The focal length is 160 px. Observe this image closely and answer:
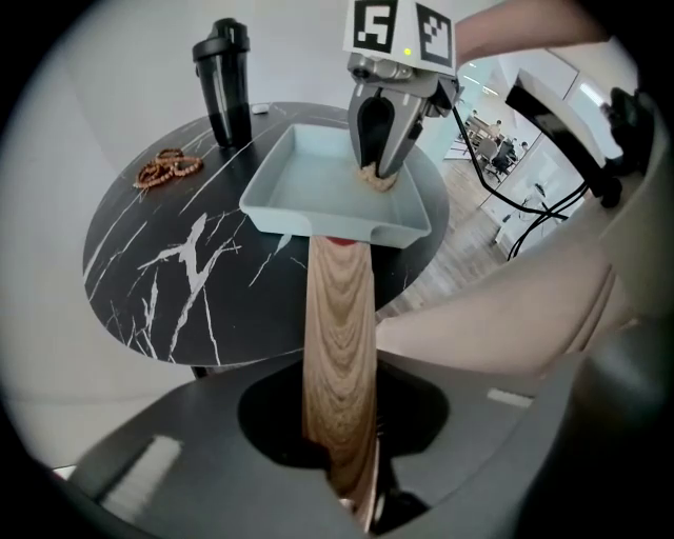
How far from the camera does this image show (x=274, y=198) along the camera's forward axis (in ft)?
0.543

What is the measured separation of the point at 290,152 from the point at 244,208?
0.491 ft

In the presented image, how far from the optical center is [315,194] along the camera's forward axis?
0.581 feet

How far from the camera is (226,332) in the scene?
0.104 m

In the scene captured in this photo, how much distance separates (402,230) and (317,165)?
16.2 cm

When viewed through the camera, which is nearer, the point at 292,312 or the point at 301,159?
the point at 292,312

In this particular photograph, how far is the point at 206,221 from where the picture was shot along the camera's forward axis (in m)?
0.142

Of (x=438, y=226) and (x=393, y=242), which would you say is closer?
(x=393, y=242)

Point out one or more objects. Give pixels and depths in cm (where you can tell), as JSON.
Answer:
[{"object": "black table", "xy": [158, 263]}, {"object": "pan", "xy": [326, 194], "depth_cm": 18.0}]

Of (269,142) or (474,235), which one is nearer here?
(269,142)

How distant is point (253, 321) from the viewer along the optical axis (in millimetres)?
111

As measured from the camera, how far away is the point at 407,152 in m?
0.149

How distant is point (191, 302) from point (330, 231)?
13.6 cm

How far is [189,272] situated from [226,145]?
0.261m

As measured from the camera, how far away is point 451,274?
102.4 cm

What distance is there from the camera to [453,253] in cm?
112.3

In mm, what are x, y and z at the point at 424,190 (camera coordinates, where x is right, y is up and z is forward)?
(146, 130, 230)

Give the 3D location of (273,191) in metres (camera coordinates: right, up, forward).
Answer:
(-0.075, 0.091, 0.169)
